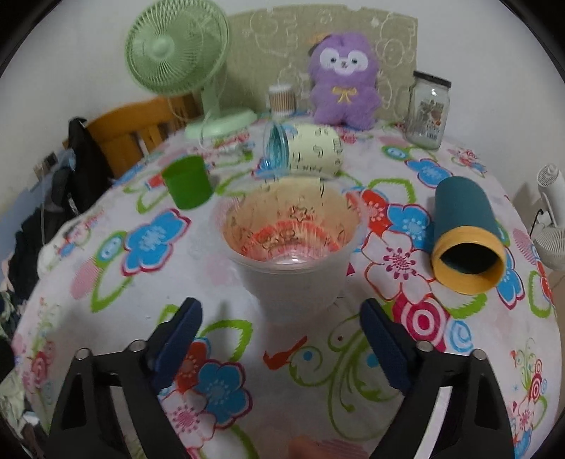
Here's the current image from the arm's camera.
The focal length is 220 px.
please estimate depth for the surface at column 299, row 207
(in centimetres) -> The depth is 14.1 centimetres.
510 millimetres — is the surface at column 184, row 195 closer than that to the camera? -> Yes.
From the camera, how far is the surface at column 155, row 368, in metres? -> Somewhere near 0.060 metres.
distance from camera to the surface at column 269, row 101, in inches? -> The camera is 16.9 inches from the surface at column 269, row 101.
